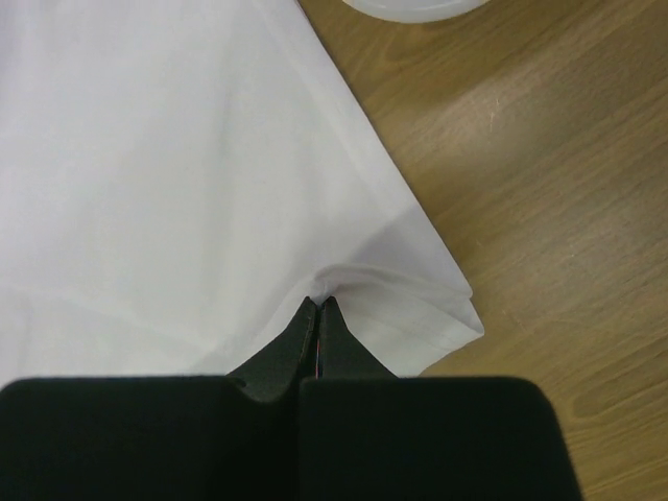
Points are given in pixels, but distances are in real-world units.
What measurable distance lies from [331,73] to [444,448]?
21.7 centimetres

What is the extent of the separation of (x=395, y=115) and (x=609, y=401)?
0.19 meters

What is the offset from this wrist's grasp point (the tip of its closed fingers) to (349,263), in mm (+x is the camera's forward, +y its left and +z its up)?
(84, -13, 13)

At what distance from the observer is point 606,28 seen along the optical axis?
0.19 m

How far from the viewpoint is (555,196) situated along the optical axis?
0.674ft

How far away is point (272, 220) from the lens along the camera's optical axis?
0.786 ft

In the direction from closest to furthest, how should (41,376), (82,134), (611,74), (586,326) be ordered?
(611,74) < (586,326) < (82,134) < (41,376)

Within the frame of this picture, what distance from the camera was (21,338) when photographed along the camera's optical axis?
0.30 metres

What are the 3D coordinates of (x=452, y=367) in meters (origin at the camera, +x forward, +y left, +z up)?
(0.233, -0.066, -0.066)

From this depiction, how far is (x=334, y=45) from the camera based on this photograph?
215 mm

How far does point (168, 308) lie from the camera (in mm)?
265

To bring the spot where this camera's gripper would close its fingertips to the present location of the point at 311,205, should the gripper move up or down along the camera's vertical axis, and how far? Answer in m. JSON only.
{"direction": "up", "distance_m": 0.047}

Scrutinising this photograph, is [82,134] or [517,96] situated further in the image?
[82,134]

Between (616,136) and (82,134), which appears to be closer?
(616,136)

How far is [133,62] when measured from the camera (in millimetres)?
240

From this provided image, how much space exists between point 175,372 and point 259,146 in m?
0.16

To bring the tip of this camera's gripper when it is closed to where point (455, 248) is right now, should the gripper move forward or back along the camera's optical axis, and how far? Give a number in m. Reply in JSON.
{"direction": "forward", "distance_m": 0.072}

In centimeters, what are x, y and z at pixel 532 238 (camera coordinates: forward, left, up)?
(21.2, -10.2, 0.7)

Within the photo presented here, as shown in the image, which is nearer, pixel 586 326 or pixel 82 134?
pixel 586 326

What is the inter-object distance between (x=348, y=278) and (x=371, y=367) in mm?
144

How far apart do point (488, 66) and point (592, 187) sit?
0.08 m

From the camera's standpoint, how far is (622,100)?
192 millimetres

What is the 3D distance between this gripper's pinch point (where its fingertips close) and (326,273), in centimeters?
8.3

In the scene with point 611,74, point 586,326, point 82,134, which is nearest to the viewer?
point 611,74

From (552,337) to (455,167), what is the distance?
0.10 metres

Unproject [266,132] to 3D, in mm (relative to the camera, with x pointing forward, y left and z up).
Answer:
(231, 40, 68)

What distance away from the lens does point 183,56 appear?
0.764ft
